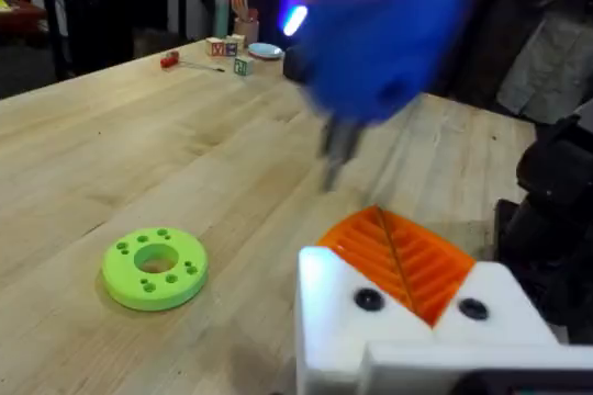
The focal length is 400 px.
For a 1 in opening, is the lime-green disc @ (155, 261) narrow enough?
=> no
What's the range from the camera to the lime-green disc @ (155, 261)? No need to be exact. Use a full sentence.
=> In camera coordinates, the lime-green disc @ (155, 261) has a depth of 37 cm.
